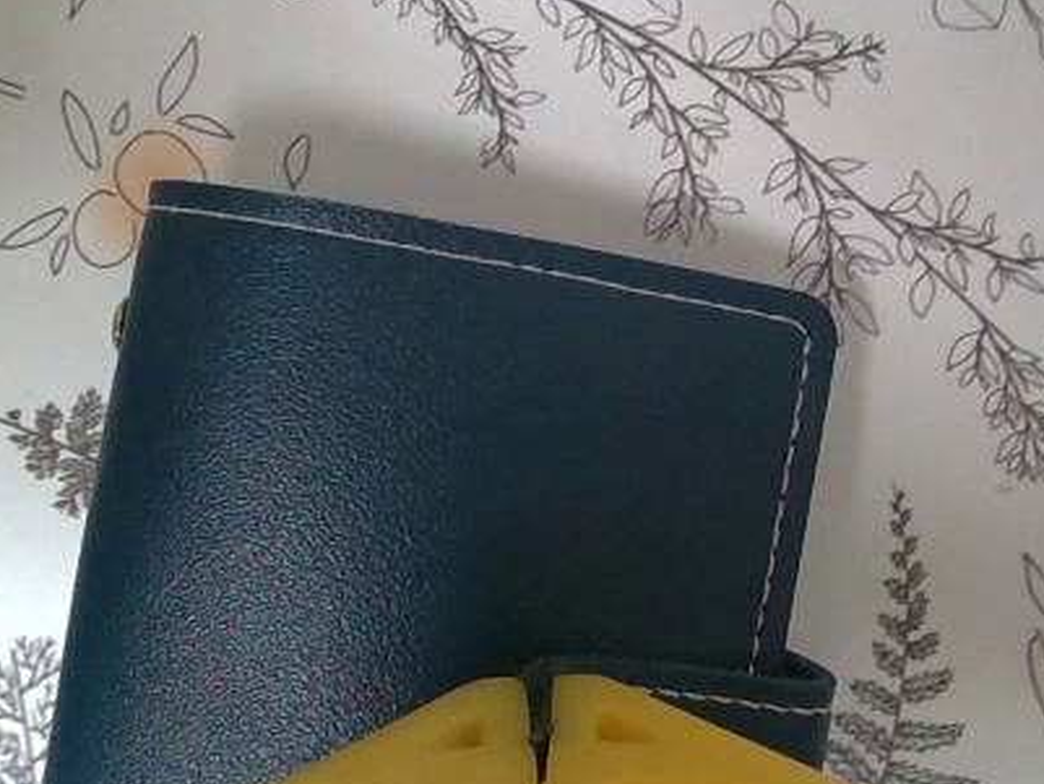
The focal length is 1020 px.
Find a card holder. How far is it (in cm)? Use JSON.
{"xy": [441, 475], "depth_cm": 9.5}
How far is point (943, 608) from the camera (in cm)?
11.8
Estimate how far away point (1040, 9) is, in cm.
12.0
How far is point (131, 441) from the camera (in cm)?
10.0
